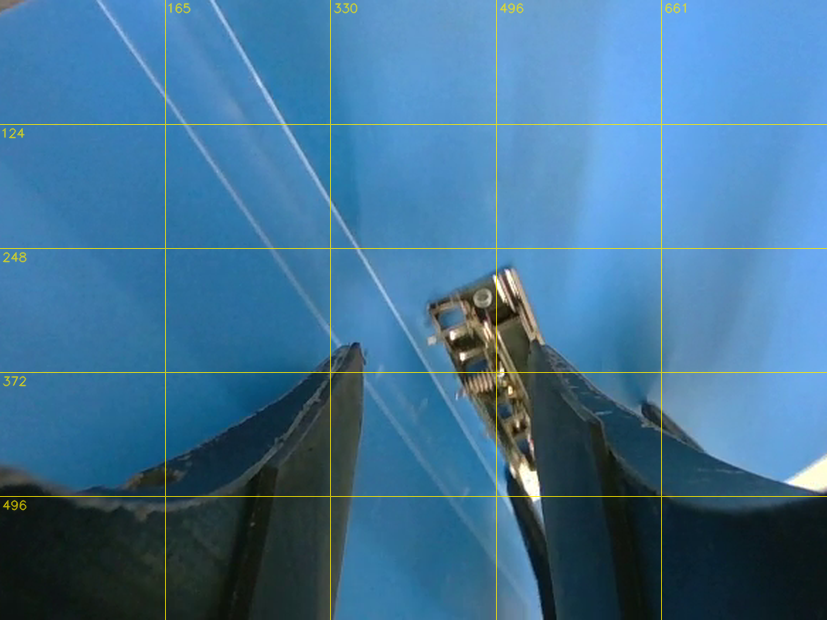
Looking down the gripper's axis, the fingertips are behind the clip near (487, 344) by three centimetres.
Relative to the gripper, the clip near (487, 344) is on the right.
